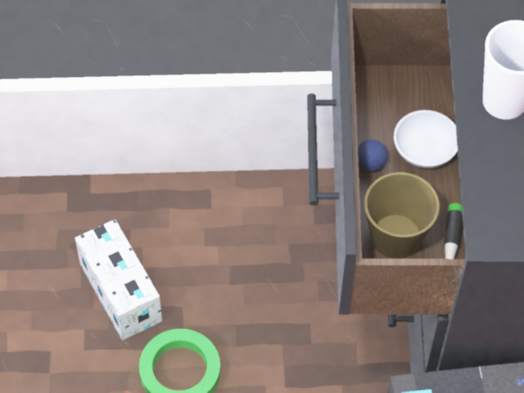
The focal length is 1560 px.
The segment joining the marker located at (453, 230) and the cup located at (399, 213) has a length of 0.07 meters.
From the camera's viewpoint, the closer of the ball located at (372, 155) and the surface at (281, 209) is the ball located at (372, 155).
Measured from the camera, the marker located at (453, 230) is 1.87 meters away.
From the lens, the cup located at (399, 213) is about 1.89 meters away.
